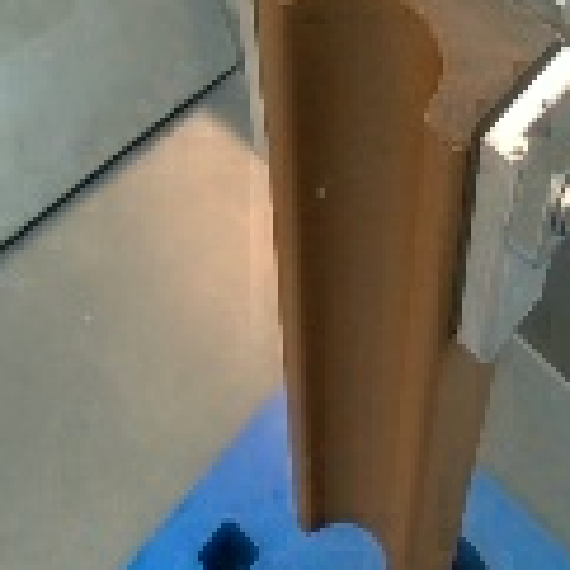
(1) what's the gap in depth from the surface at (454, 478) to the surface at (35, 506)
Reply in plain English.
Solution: 0.262 metres, approximately.
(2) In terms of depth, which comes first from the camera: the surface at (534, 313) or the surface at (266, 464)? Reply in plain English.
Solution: Pretty sure it's the surface at (266, 464).
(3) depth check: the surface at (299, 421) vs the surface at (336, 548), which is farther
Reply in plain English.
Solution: the surface at (336, 548)
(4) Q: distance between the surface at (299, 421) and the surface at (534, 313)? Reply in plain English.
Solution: The distance is about 0.306 metres.
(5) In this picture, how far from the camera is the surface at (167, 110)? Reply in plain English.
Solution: I'd say 0.585 metres.
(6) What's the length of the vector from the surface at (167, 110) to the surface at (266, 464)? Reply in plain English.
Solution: Best guess: 0.276 metres.
